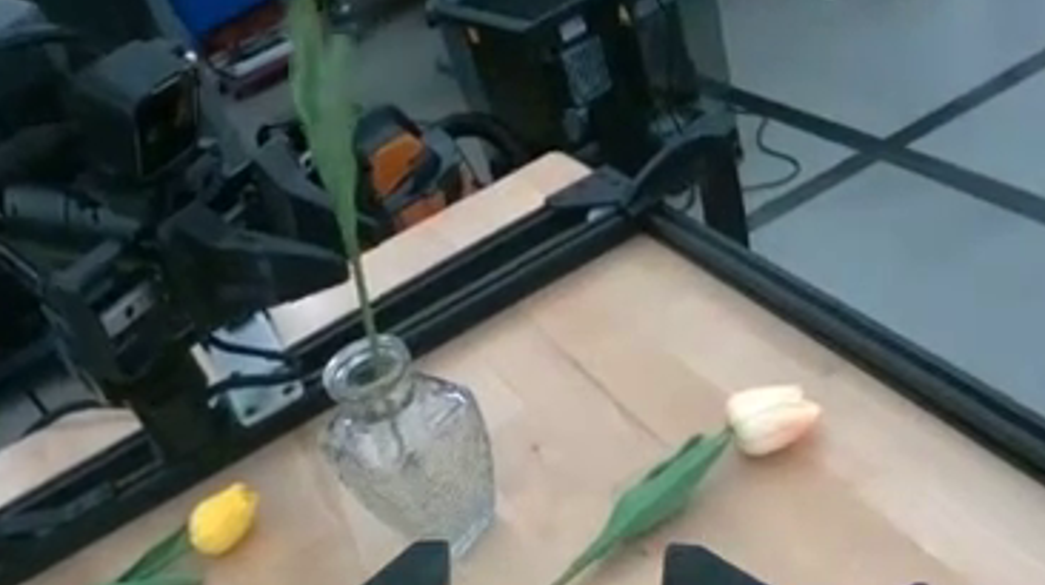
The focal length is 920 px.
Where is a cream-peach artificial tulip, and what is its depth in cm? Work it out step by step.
Pixel: (772, 412)
Edge pixels: (731, 430), (812, 403)
Apparent size = √((812 − 731)² + (430 − 403)²) = 85 px
Physical size ≈ 4.4 cm
Depth = focal length × physical size / apparent size = 920 × 4.4 / 85 = 47.6 cm
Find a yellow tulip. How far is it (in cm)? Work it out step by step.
Pixel: (221, 520)
Edge pixels: (191, 544), (256, 493)
Apparent size = √((256 − 191)² + (544 − 493)²) = 83 px
Physical size ≈ 5.1 cm
Depth = focal length × physical size / apparent size = 920 × 5.1 / 83 = 56.5 cm
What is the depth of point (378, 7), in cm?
415.0
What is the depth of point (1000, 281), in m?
1.80
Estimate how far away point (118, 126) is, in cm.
41.7
